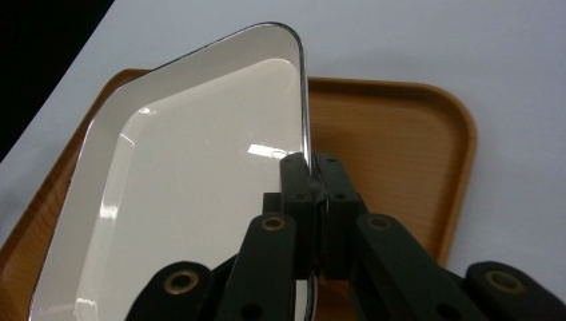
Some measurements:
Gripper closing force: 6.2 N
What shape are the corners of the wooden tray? They are rounded.
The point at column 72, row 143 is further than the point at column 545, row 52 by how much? The point at column 72, row 143 sits 18.6 centimetres further back.
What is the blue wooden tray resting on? The wooden tray is brown, not blue; it's on a pale surface.
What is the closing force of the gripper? 6.2 N
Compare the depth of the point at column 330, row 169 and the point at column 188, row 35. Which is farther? The point at column 188, row 35, I'd say.
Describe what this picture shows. A black robotic gripper holds the edge of a glossy white tray with a dark rim above a brown wooden tray on a pale surface.
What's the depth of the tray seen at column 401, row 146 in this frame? Depth: 15.4 centimetres.
